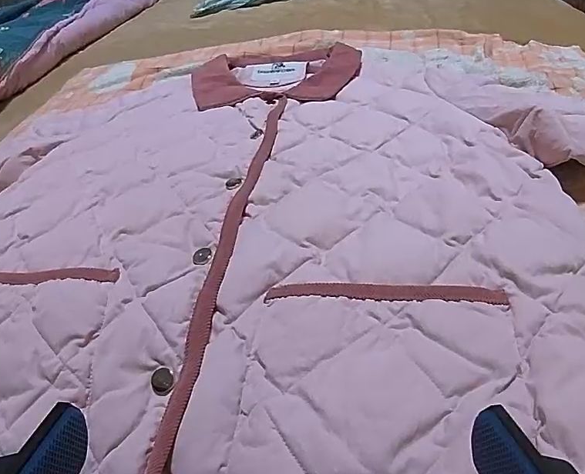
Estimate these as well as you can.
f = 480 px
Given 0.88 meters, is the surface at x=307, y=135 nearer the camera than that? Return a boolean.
True
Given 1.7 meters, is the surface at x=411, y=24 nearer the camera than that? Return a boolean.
True
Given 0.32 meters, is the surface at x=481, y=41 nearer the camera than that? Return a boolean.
False
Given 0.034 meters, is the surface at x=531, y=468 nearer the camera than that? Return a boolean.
False
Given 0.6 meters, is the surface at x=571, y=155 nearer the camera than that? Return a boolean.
True
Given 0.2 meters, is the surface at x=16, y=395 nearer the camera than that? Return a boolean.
False
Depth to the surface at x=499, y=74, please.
It's 0.610 meters away.
